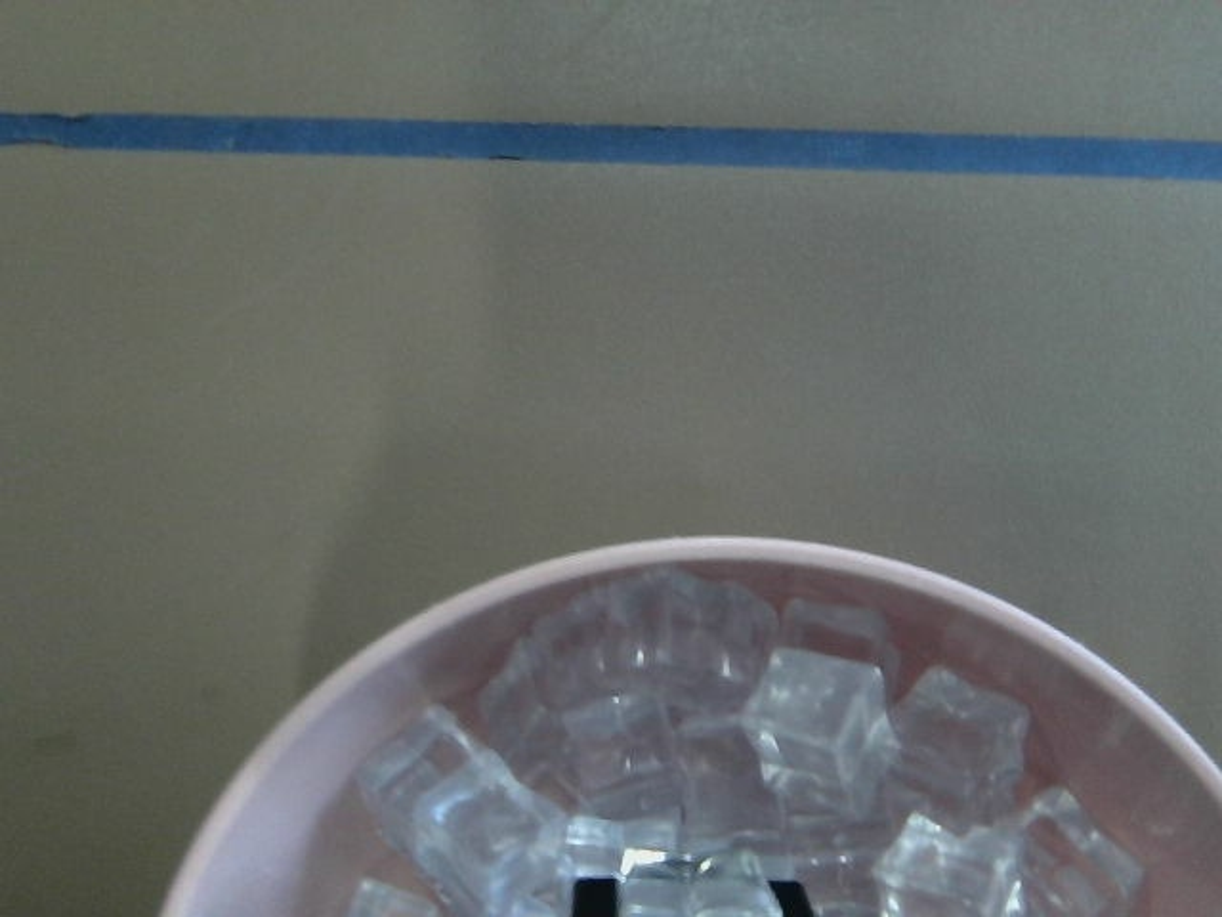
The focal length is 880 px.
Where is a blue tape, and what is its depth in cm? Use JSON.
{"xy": [863, 151], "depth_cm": 23.5}
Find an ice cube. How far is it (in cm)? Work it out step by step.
Pixel: (816, 715)
Endpoints: (743, 720), (891, 749)
Size in the image = sqrt((891 - 743)**2 + (749 - 720)**2) = 151 px
True size ~ 2.9 cm
Depth = focal length * true size / size in the image = 880 * 2.9 / 151 = 16.9 cm
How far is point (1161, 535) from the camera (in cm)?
23.2
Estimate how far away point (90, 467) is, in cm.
24.9
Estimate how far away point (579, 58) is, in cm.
23.9
